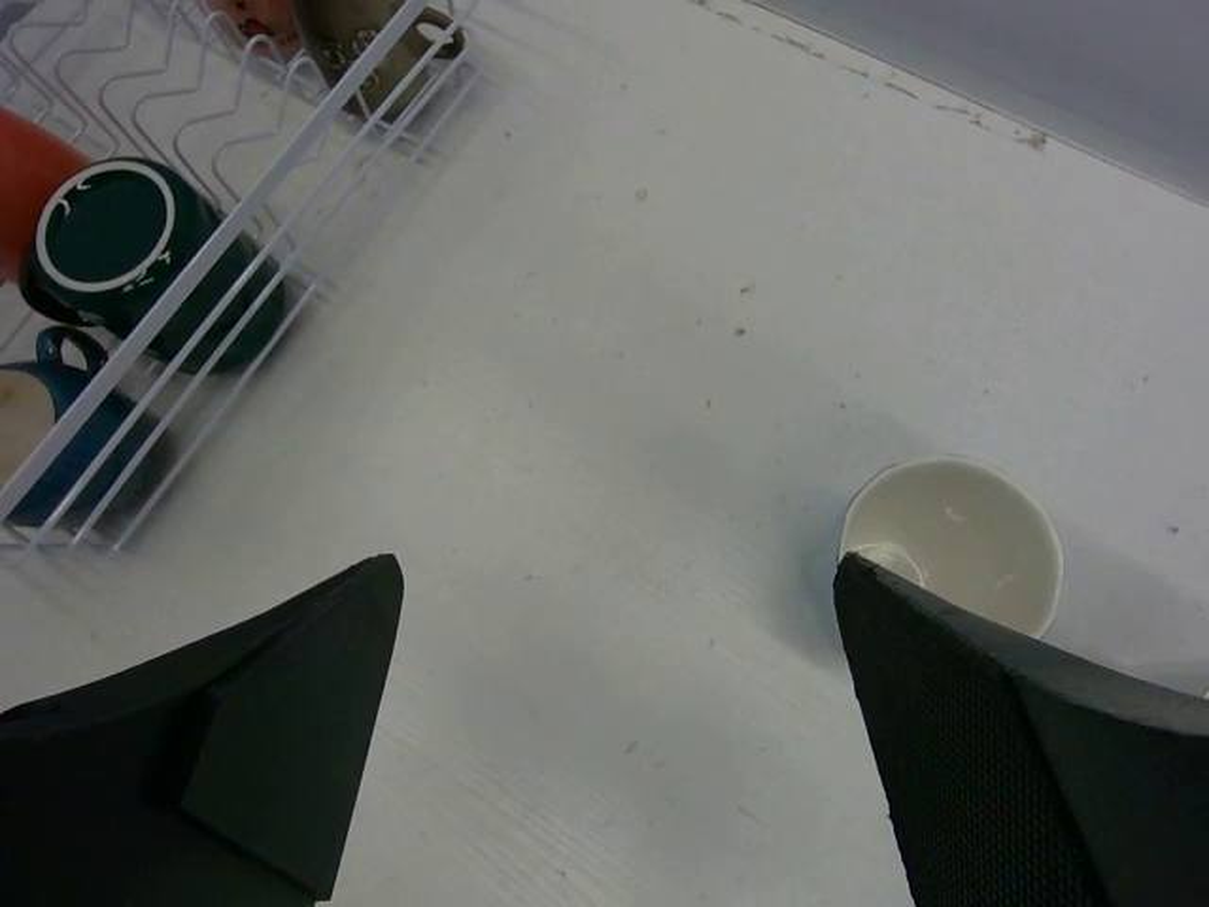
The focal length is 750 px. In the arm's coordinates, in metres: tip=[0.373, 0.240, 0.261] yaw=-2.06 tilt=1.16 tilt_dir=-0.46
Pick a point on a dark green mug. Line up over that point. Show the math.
Dark green mug: pixel (123, 225)
Where the gripper would land: (655, 633)
Offset right in the image ≈ -0.245 m
Offset up in the image ≈ 0.182 m
Image right, in the arm's axes = (cos(yaw), sin(yaw)) = (cos(-2.06), sin(-2.06)) = (-0.470, -0.883)
Image up, in the arm's axes = (-sin(yaw), cos(yaw)) = (0.883, -0.470)
Move = offset right * image right + offset up * image up = -0.245 * (-0.470, -0.883) + 0.182 * (0.883, -0.470) = (0.276, 0.131) m
Goal = tip + move = (0.373, 0.240) + (0.276, 0.131) = (0.649, 0.371) m
Distance to move = sqrt(0.276^2 + 0.131^2) = 0.306 m
Lined up to begin with (within 0.02 m)? 0.306 >= 0.02, so no
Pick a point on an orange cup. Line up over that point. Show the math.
Orange cup: pixel (40, 161)
Where the gripper would land: (655, 633)
Offset right in the image ≈ -0.295 m
Offset up in the image ≈ 0.219 m
Image right, in the arm's axes = (cos(yaw), sin(yaw)) = (cos(-2.06), sin(-2.06)) = (-0.470, -0.883)
Image up, in the arm's axes = (-sin(yaw), cos(yaw)) = (0.883, -0.470)
Move = offset right * image right + offset up * image up = -0.295 * (-0.470, -0.883) + 0.219 * (0.883, -0.470) = (0.332, 0.158) m
Goal = tip + move = (0.373, 0.240) + (0.332, 0.158) = (0.705, 0.398) m
Distance to move = sqrt(0.332^2 + 0.158^2) = 0.368 m
Lined up to begin with (within 0.02 m)? 0.368 >= 0.02, so no
